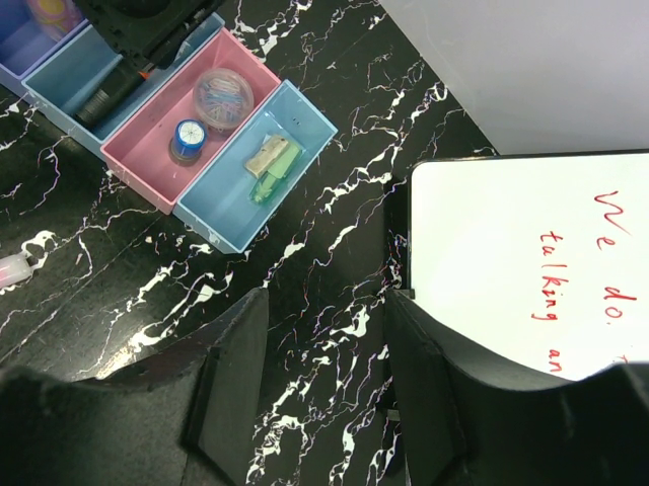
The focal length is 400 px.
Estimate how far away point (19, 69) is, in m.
0.371
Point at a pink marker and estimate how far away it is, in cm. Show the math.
Pixel: (14, 267)
Opposite edges: (9, 257), (17, 281)
Apparent size = sqrt((17 - 9)**2 + (281 - 257)**2) = 25 px
Real size ~ 2.2 cm
Depth = focal length * real size / apparent size = 400 * 2.2 / 25 = 35.2 cm
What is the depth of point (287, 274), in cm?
46.2
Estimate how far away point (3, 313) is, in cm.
35.2
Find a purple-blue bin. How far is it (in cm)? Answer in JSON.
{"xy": [25, 46], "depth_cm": 37.6}
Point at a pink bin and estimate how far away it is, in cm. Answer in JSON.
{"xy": [136, 152], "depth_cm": 40.3}
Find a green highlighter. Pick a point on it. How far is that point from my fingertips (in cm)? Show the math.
Where the fingertips would meet: at (323, 299), depth ~ 14.9 cm
Green highlighter: at (278, 171), depth ~ 45.0 cm
Ahead = object depth - fingertip depth = 45.0 - 14.9 = 30.1 cm
Right of the fingertips ~ -5.5 cm
Down from the fingertips ~ -10.5 cm
Straight-line distance = sqrt(ahead**2 + right**2 + down**2) = sqrt(30.1**2 + (-5.5)**2 + (-10.5)**2) = 32.3 cm
